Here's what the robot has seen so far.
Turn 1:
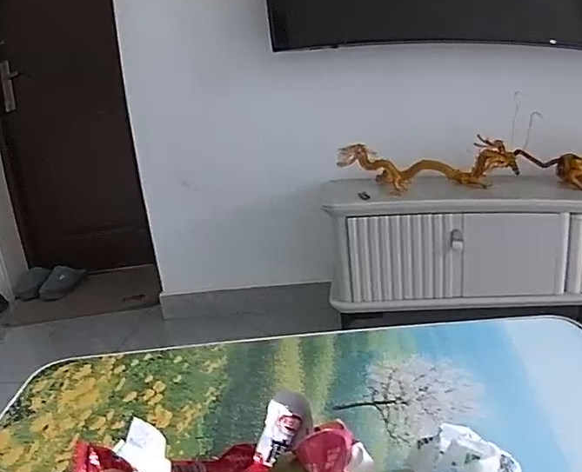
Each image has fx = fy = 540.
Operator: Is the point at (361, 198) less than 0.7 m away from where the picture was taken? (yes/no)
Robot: No
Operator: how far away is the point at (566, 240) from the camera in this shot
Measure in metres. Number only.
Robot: 1.28
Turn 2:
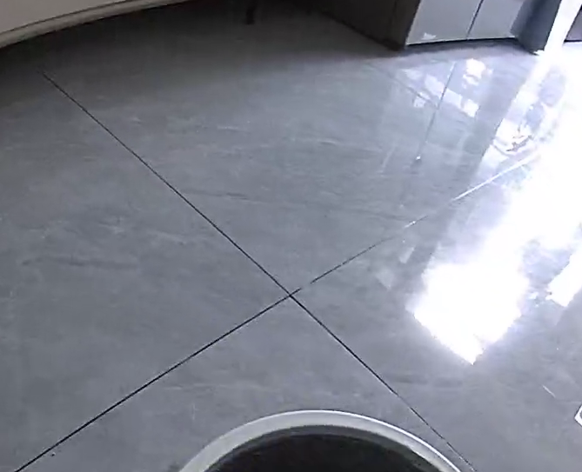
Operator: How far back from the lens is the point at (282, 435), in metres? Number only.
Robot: 0.36
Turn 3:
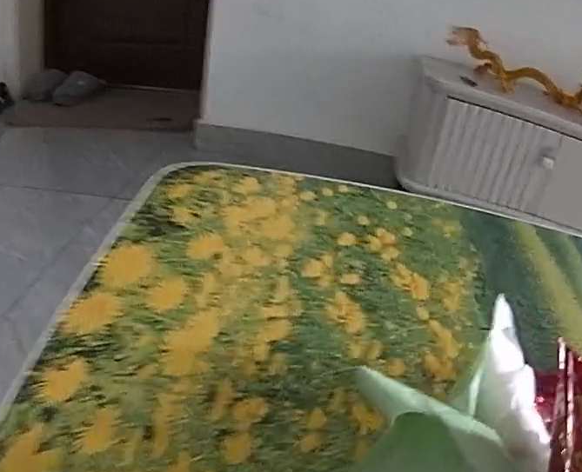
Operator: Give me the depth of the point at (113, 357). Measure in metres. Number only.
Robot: 0.23
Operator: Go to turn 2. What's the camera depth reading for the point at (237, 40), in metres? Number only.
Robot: 1.48
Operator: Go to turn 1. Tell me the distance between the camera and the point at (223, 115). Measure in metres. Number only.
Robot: 1.59
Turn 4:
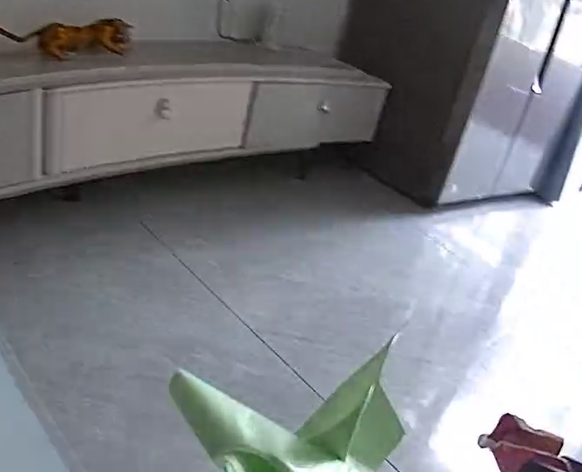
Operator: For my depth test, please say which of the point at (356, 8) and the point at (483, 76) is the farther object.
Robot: point at (356, 8)
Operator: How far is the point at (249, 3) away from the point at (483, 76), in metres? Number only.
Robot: 0.80
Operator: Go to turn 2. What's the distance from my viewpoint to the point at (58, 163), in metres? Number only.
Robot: 0.94
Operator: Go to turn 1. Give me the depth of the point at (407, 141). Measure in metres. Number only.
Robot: 1.53
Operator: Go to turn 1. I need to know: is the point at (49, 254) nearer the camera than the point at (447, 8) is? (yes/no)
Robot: No
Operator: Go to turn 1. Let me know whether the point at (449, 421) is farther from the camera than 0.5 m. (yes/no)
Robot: No
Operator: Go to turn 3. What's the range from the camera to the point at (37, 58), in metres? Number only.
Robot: 2.18
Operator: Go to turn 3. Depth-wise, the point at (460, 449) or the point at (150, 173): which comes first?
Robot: point at (460, 449)
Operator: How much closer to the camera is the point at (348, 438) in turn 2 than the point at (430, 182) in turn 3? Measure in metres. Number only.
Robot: 0.91
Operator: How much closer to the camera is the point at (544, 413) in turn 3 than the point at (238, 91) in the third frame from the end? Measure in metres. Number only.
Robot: 1.06
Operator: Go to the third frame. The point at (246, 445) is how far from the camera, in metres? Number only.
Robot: 0.20
